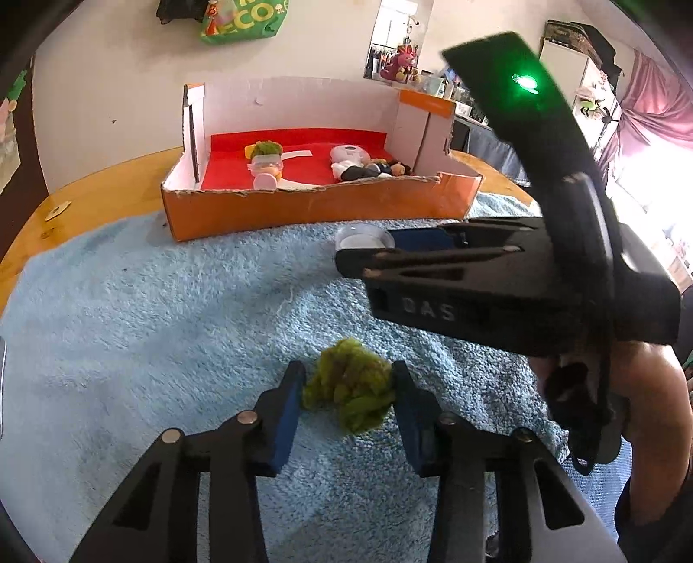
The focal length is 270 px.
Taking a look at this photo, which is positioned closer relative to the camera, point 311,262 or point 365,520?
point 365,520

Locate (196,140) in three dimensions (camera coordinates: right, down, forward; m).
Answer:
(-0.163, -0.172, 0.215)

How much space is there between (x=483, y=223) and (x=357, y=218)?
0.348ft

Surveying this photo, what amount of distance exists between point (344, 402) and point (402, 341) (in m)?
0.058

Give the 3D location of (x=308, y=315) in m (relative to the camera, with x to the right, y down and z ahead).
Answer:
(-0.022, 0.009, 0.149)

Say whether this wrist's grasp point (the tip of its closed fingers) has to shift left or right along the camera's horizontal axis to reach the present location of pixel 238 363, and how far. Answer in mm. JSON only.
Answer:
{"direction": "left", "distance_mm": 55}

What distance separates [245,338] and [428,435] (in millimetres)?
102

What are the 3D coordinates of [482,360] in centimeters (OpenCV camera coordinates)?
(8.3, 3.7, 14.5)

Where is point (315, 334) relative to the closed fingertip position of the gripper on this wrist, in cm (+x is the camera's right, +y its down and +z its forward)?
(-1.7, -1.6, 1.1)

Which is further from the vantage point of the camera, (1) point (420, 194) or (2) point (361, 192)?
(1) point (420, 194)

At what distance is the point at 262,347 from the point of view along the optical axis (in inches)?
5.16

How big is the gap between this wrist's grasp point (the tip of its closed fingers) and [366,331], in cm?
2.7

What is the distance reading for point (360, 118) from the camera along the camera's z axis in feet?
1.051

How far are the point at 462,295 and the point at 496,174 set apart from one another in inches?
22.12

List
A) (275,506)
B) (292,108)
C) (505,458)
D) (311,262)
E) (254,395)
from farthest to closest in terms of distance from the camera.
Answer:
(292,108) → (311,262) → (254,395) → (275,506) → (505,458)

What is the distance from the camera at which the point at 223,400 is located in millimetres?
109

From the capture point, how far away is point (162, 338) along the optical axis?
12.2 centimetres

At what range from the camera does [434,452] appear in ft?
0.218

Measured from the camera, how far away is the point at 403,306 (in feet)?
0.289

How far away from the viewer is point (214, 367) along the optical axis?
0.119 metres

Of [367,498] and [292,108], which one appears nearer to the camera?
[367,498]

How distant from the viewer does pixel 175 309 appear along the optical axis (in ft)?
0.446

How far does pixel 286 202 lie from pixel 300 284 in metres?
0.059

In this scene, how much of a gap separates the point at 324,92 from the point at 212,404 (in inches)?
14.74

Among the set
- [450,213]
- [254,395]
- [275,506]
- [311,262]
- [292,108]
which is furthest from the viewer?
[292,108]

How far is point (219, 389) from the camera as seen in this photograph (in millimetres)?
112

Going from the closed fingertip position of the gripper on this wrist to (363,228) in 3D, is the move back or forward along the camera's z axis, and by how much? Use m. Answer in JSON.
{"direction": "forward", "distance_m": 0.066}
